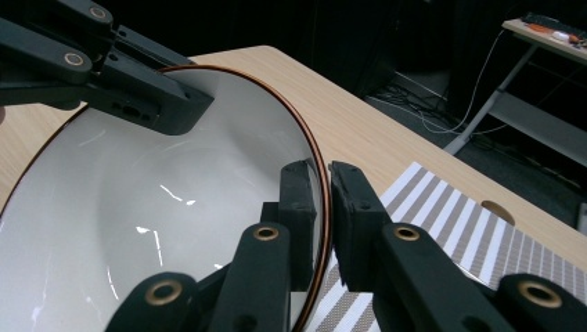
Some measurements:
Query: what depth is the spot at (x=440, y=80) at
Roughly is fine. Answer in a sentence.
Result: Relative to the camera, the spot at (x=440, y=80) sits at a depth of 2.2m.
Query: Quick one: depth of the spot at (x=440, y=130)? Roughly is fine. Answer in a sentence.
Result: From the lens, the spot at (x=440, y=130) is about 2.0m away.
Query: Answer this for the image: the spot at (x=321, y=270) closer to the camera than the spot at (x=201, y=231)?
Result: Yes.
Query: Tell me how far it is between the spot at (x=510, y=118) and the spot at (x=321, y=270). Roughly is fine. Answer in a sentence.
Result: The real-world distance between the spot at (x=510, y=118) and the spot at (x=321, y=270) is approximately 2.1m.
